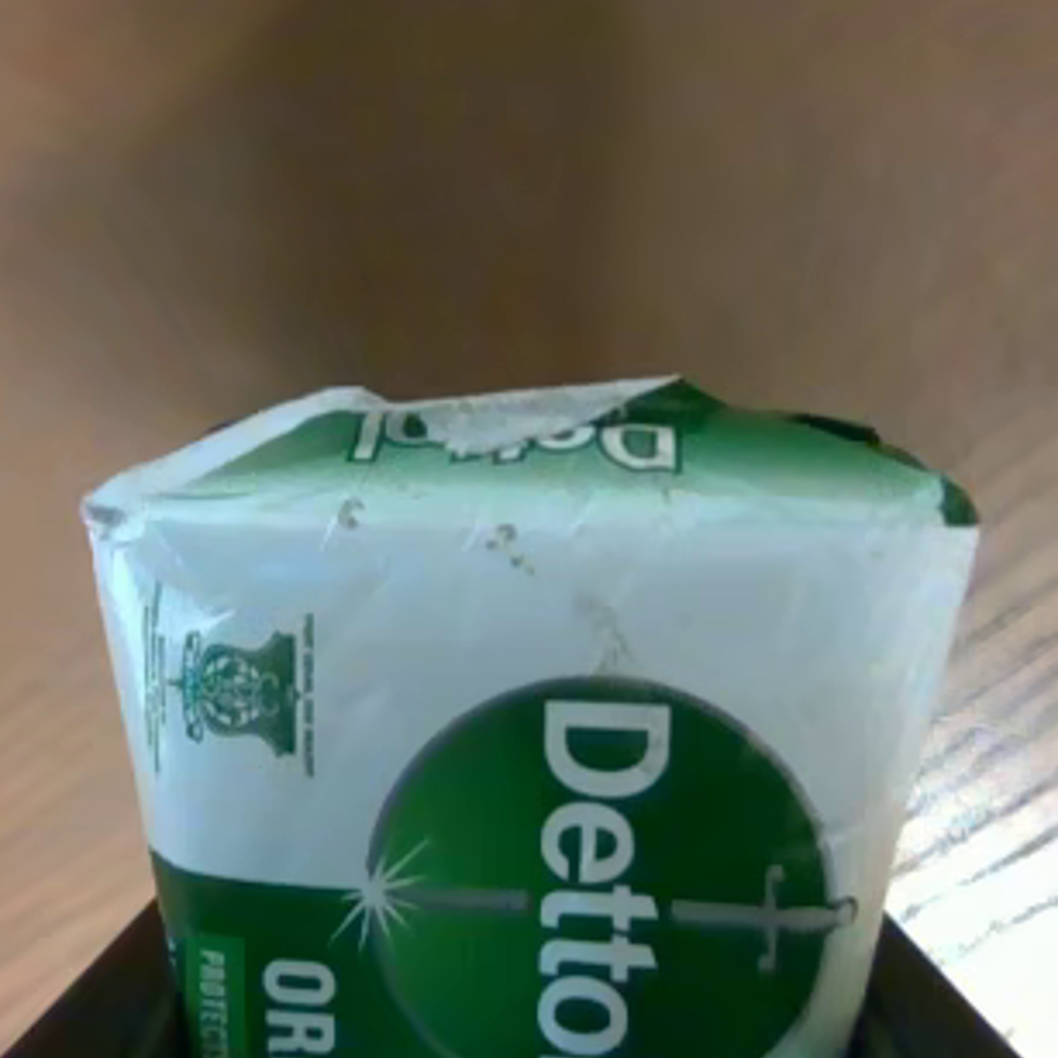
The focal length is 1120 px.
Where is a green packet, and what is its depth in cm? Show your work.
Location: (529, 632)
Edge pixels: (139, 782), (911, 782)
Apparent span = 911 - 139 = 772 px
True span ≈ 4.8 cm
Depth = focal length · true span / apparent span = 1120 · 4.8 / 772 = 7.0 cm
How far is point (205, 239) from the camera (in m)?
0.14
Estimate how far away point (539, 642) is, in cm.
6.5
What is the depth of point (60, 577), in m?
0.15
